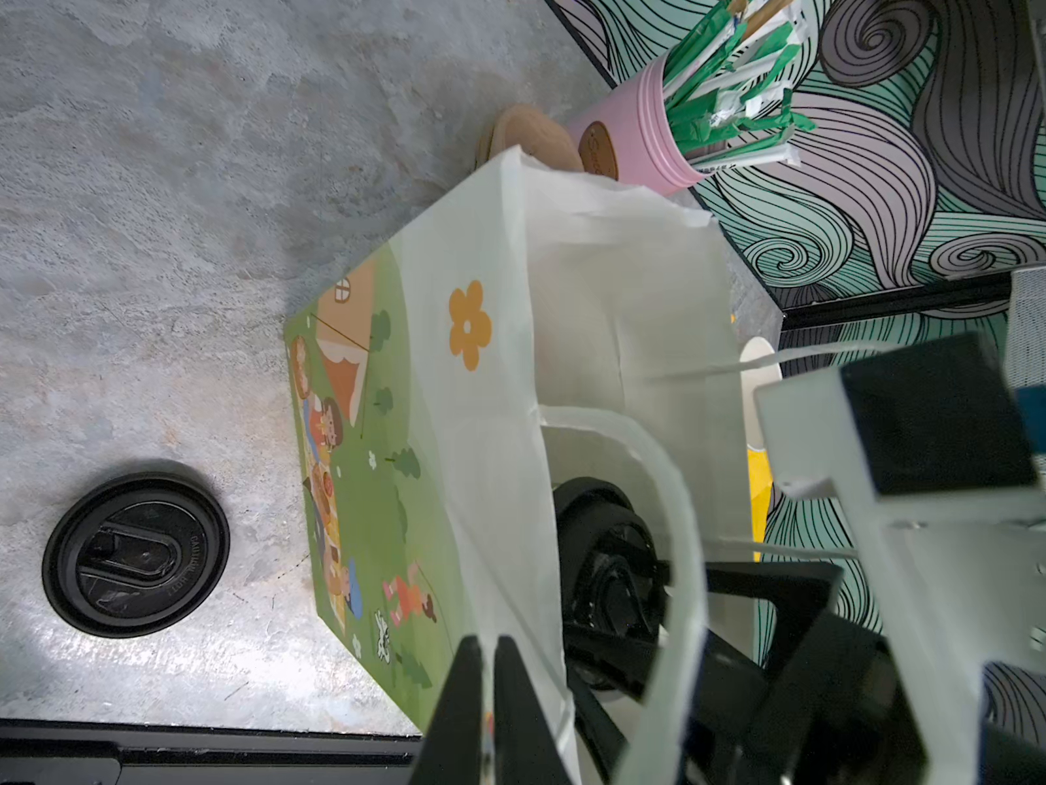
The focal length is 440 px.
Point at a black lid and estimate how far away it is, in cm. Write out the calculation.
Location: (136, 551)
Edge pixels: (100, 486), (169, 624)
Apparent span = √((169 - 100)² + (624 - 486)²) = 154 px
Real span ≈ 8.7 cm
Depth = focal length · real span / apparent span = 440 · 8.7 / 154 = 24.9 cm
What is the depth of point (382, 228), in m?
0.376
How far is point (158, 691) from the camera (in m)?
0.280
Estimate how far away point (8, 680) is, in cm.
24.3
